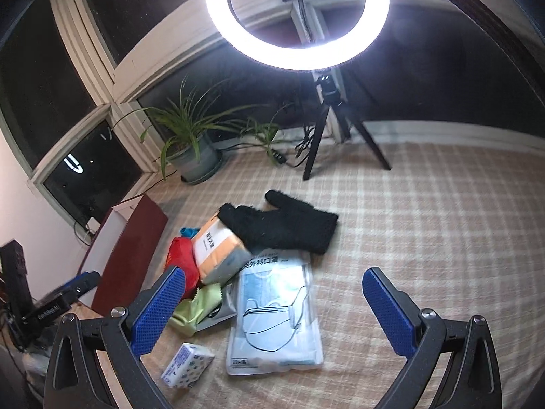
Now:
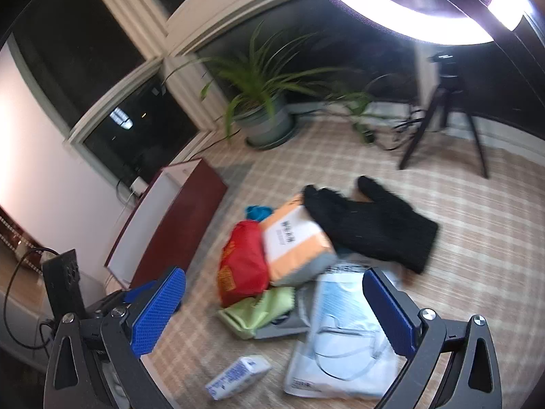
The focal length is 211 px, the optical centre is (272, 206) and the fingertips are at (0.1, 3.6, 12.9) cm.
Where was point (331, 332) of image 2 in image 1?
[253, 312]
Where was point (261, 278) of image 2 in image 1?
[193, 278]
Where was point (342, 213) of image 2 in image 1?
[253, 220]
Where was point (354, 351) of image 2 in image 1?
[275, 325]
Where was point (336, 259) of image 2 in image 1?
[250, 255]
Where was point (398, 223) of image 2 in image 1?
[299, 219]
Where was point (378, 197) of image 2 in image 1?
[281, 204]
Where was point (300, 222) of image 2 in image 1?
[218, 230]
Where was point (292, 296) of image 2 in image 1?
[219, 290]
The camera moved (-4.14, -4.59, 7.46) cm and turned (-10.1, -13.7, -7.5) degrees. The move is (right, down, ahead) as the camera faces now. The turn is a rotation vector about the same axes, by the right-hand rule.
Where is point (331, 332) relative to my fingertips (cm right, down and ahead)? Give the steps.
In image 1: (253, 312)
Lens distortion: too large to triangulate
Depth ~ 19.3 cm
Right of the camera ~ 6.4 cm
Down from the camera ~ 13.7 cm
Offset = (right, down, depth) - fingertips = (6.4, 13.7, 19.3) - (0.1, 3.6, 12.9) = (6.3, 10.1, 6.4) cm
Between the fingers? no
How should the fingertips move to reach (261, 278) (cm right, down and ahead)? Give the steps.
In image 1: (193, 278)
Lens distortion: small
With the camera's turn undone = (193, 278) rotated by (10.1, 13.7, 7.5) degrees = (243, 229)
Parallax in y = 229 - 278 = -49 px
Pixels from centre = 229 - 206 = 23 px
Depth = (focal length * move down - pixels from centre * move ahead) / parallax = (211 * (-4.59) - 23 * 7.46) / (-49) = (-968.49 - 171.58) / (-49) = -1140.07 / (-49) = 23.3 cm
Right of the camera ~ -1.2 cm
Down from the camera ~ 8.3 cm
Offset = (right, down, depth) - fingertips = (-1.2, 8.3, 23.3) - (0.1, 3.6, 12.9) = (-1.3, 4.7, 10.4) cm
Between the fingers? no
